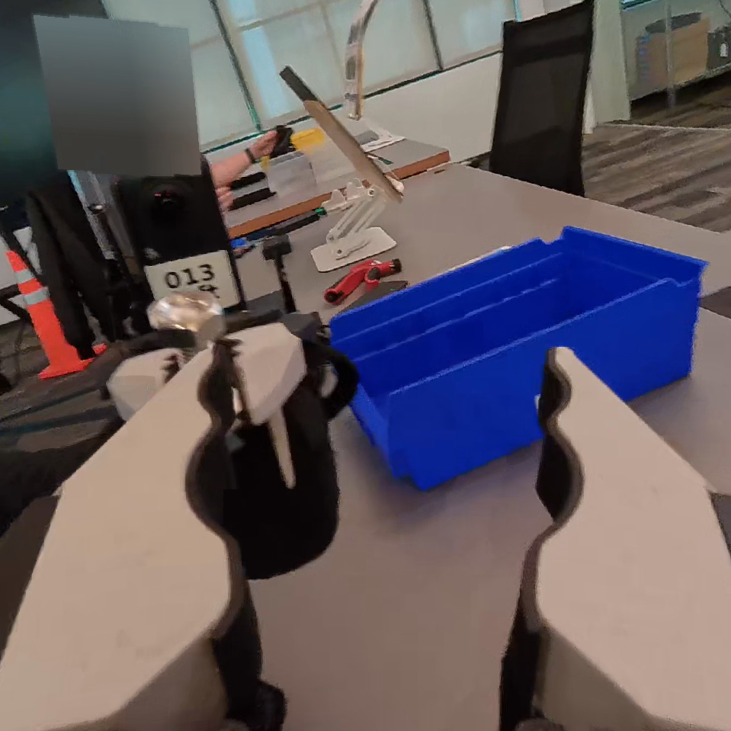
Which is the more faraway one, the point at 298,242 or the point at 296,628? Tell me briefly.
Answer: The farther one is the point at 298,242.
Work out how far the point at 681,360 is from the camera's viewpoint. (in mm) Tell me briefly.
Answer: Close to 522 millimeters.
Where along the depth axis is the blue plastic bin at pixel 519,349, counting from the camera (mm)? Tell me briefly.
Answer: Roughly 462 millimeters from the viewpoint.
